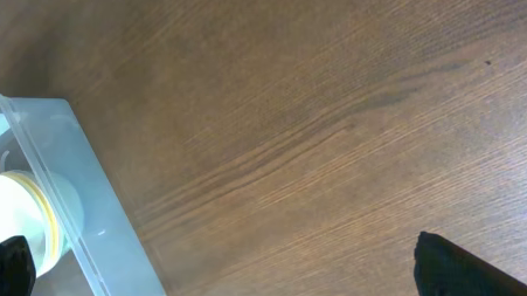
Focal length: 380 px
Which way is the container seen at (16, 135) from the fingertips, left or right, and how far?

0.186 metres to the left

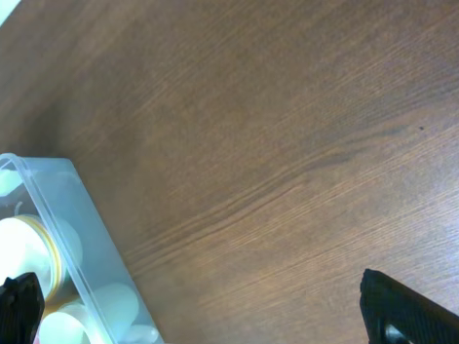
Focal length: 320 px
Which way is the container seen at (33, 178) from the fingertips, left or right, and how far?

0.185 metres to the left

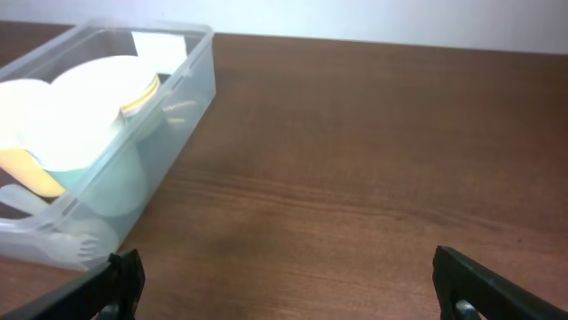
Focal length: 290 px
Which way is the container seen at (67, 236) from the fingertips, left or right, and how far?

0.164 metres to the left

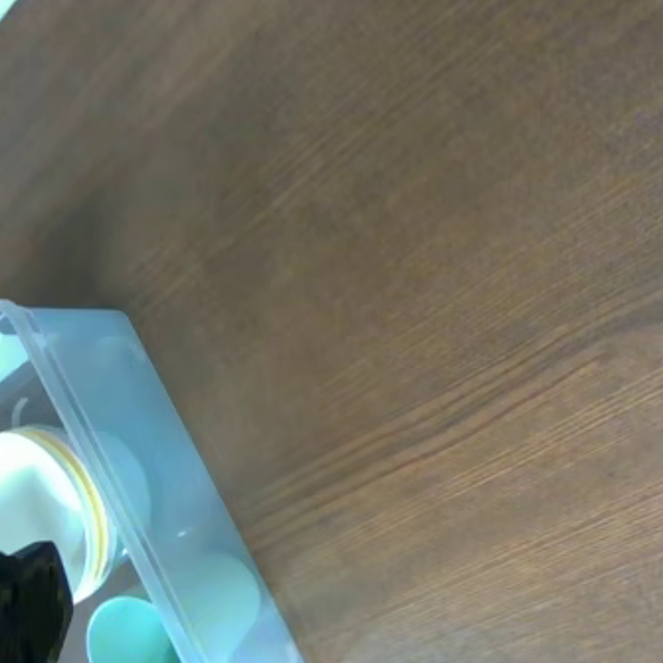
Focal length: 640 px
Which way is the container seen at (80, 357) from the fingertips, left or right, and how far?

0.178 metres to the left

